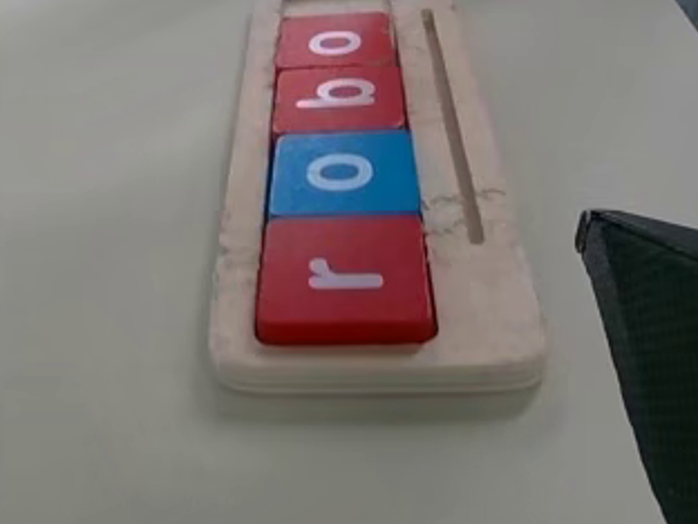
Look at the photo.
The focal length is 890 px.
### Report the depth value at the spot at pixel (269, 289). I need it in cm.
Depth: 15.9 cm.

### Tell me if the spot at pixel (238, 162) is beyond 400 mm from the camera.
no

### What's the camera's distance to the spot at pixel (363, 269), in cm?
16.2 cm.

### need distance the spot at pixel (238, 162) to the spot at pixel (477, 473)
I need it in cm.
About 8.9 cm.

